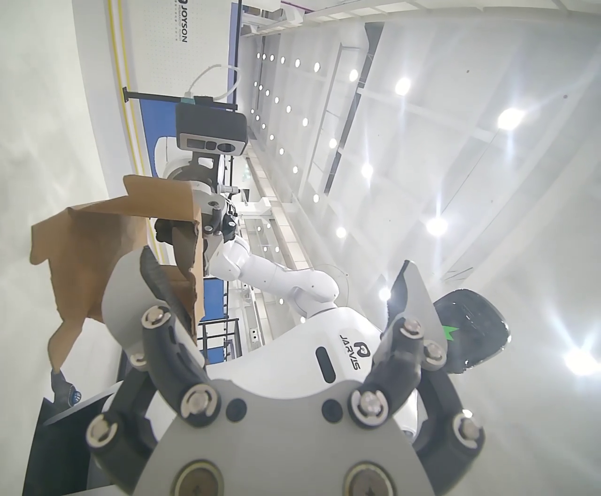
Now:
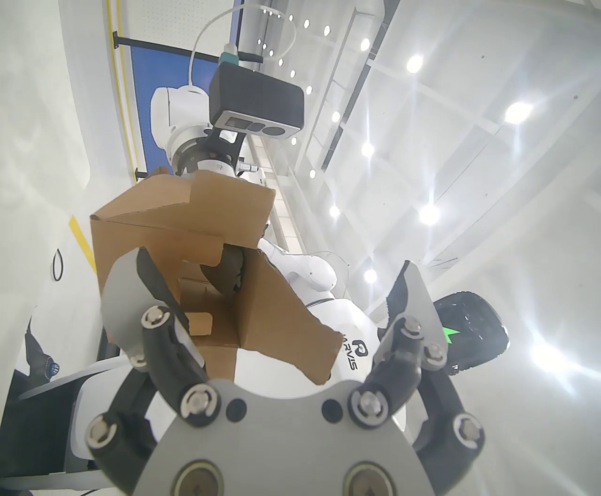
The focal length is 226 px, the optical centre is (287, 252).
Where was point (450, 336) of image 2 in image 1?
[451, 334]
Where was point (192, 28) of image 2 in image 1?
[195, 79]
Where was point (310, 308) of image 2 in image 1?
[313, 317]
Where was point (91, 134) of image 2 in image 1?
[108, 179]
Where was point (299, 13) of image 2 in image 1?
[290, 54]
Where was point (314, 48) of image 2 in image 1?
[307, 84]
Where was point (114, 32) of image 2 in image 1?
[124, 87]
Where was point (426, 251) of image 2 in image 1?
[439, 264]
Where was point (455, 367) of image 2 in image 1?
[462, 366]
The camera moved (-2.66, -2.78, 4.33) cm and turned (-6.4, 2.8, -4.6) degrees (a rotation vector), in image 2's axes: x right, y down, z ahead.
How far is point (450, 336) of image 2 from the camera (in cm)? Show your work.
Match in image 1: (451, 334)
Lens distortion: too large to triangulate
Estimated depth ≈ 47.3 cm
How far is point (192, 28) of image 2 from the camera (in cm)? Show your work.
Match in image 1: (195, 79)
Lens distortion: too large to triangulate
Estimated depth ≈ 199.3 cm
